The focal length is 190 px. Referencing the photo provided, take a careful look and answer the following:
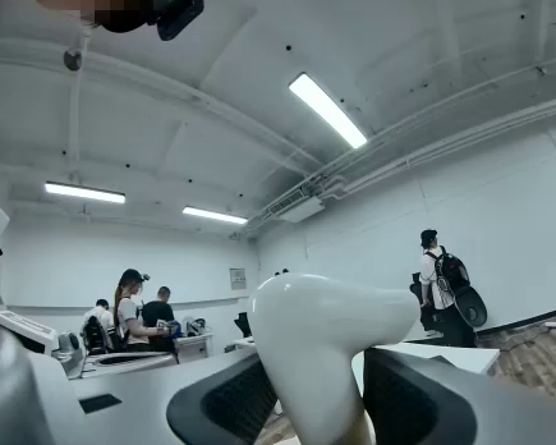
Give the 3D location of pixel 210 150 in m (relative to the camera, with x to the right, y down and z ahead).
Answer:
(-1.067, -1.122, 2.989)

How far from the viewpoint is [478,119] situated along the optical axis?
187.6 centimetres

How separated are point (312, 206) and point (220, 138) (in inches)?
78.23

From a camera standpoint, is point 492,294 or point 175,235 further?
point 175,235

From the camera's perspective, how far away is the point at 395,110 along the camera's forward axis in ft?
8.734

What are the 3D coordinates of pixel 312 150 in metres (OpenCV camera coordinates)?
(0.574, -1.295, 3.334)

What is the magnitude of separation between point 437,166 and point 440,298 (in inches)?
86.89

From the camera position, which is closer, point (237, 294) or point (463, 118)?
point (463, 118)

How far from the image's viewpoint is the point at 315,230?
13.571 feet

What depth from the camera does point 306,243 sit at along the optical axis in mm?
4256

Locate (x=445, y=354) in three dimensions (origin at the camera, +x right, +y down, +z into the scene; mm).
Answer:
(693, 557, 497)

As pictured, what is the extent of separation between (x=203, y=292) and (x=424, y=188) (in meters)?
4.851

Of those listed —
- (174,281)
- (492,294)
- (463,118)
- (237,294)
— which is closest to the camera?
(492,294)

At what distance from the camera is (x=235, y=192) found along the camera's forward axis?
4006mm

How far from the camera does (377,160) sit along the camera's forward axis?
310.4cm

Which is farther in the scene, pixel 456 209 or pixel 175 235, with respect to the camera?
pixel 175 235

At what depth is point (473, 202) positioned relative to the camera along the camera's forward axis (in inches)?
76.38

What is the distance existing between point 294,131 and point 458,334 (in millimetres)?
3519

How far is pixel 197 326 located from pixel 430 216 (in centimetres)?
477.9

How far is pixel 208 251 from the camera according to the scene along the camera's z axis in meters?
4.587

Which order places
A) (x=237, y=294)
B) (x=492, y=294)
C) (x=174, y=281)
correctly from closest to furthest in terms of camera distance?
(x=492, y=294) < (x=174, y=281) < (x=237, y=294)

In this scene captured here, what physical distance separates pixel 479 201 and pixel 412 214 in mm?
1092

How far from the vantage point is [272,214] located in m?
3.938
